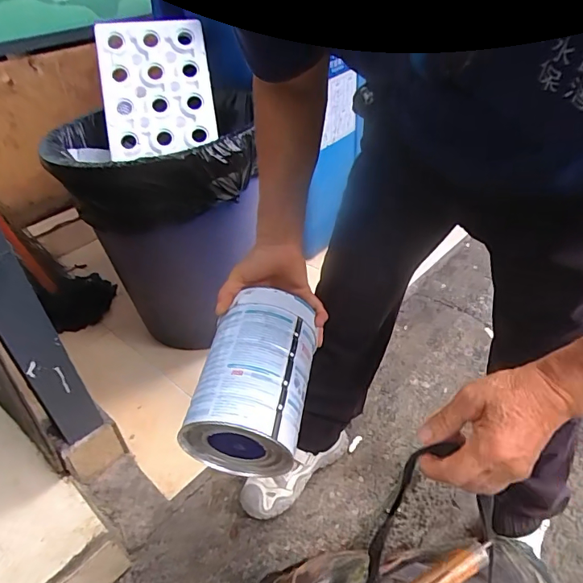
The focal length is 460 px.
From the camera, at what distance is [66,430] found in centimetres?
87.4

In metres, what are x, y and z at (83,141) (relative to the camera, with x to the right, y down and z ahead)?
(-0.489, -0.353, 1.080)

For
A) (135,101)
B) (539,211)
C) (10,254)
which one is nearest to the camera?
(539,211)

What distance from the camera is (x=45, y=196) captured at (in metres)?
1.564

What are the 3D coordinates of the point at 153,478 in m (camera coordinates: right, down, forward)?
(-0.284, 0.385, 0.944)

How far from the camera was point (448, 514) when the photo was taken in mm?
903

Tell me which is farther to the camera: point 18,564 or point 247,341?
point 18,564

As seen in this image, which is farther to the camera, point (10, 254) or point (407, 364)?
point (407, 364)

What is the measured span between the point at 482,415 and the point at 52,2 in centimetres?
168.6

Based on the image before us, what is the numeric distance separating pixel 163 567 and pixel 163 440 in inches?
10.39

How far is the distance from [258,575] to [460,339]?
724 millimetres

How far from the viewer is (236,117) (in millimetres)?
1148

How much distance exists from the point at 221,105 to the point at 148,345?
64.1 cm

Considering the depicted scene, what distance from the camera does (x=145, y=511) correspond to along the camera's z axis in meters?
0.898

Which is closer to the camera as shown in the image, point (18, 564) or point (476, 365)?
point (18, 564)

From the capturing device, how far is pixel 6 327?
735 millimetres

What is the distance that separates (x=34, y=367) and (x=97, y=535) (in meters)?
0.309

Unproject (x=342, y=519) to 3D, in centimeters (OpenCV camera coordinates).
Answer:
(9.7, 43.2, 87.0)

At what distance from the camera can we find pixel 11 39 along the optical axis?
135.5cm

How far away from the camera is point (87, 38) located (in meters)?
1.488

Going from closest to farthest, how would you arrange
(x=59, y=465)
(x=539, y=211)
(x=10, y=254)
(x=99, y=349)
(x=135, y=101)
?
(x=539, y=211), (x=10, y=254), (x=59, y=465), (x=135, y=101), (x=99, y=349)

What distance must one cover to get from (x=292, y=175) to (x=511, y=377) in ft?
1.037

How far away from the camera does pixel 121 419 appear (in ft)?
3.446
